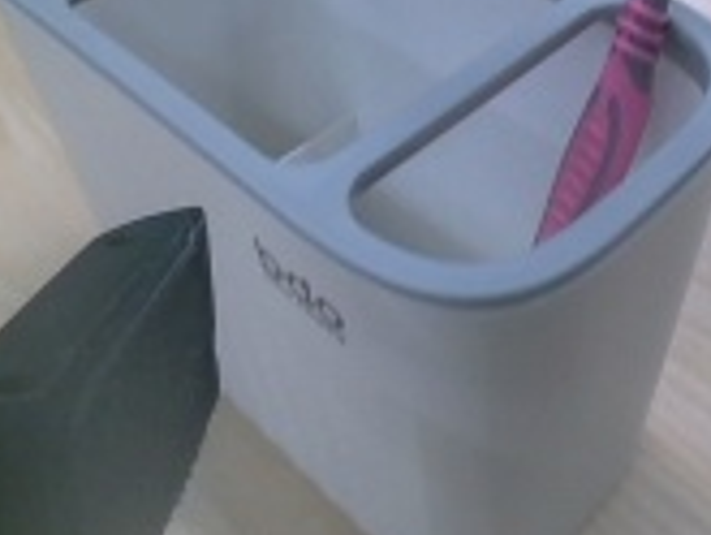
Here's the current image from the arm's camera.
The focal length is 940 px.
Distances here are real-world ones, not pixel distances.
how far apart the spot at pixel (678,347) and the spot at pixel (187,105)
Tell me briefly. Just about 15.4 cm.
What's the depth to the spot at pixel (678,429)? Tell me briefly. Estimated at 22.9 cm.
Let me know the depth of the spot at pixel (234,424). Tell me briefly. 24.3 cm, roughly.
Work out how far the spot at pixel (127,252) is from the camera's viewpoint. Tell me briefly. About 8.8 cm.
